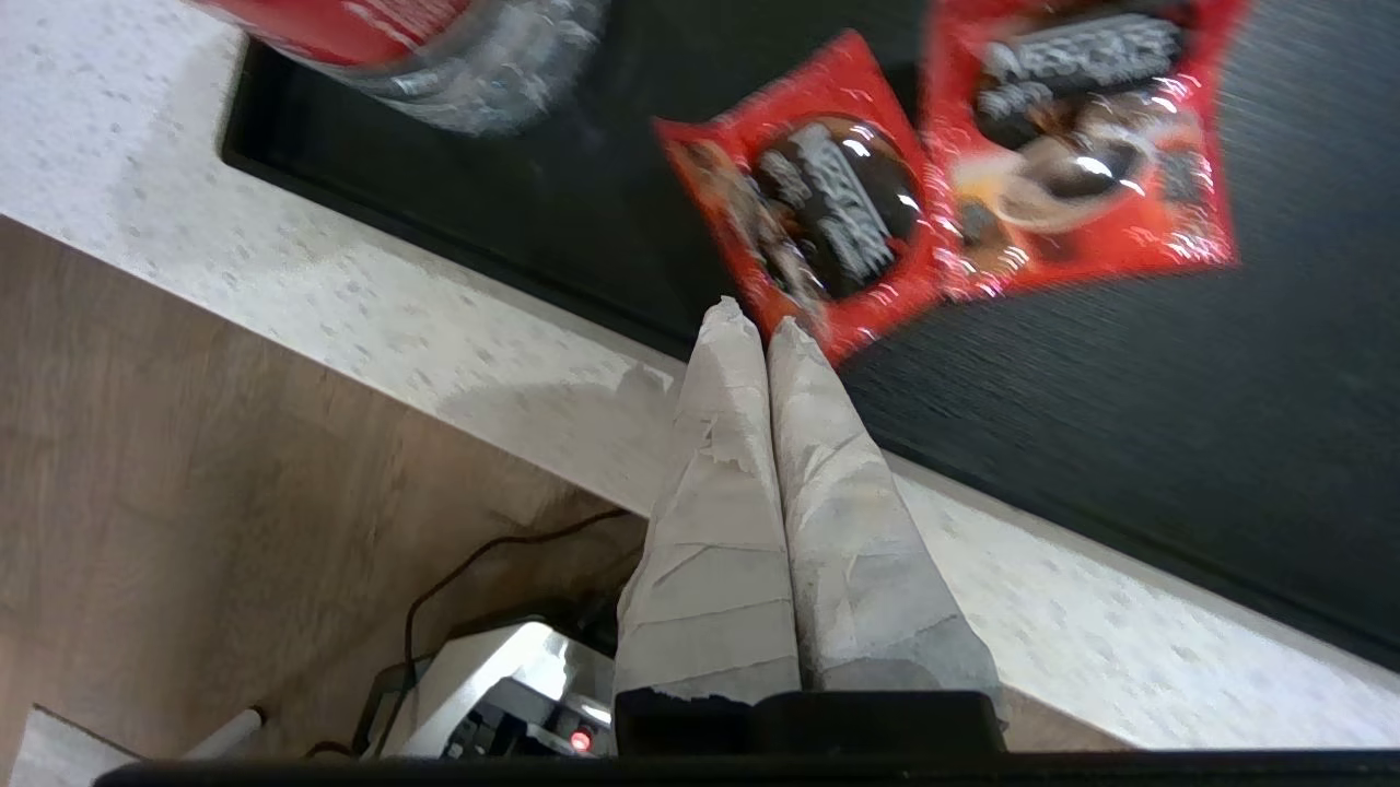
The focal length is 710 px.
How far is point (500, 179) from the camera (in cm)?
17.2
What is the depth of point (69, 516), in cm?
120.1
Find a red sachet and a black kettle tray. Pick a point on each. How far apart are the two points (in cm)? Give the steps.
Red sachet: pixel (1076, 184), depth ≈ 14.9 cm
Black kettle tray: pixel (1164, 408), depth ≈ 15.5 cm
Difference in the image plane ≈ 5.3 cm
Depth difference = 15.5 − 14.9 = 0.6 cm
Distance = √(difference in the image plane² + depth difference²) = √(5.3² + 0.6²) = 5.3 cm
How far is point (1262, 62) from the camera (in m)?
0.14
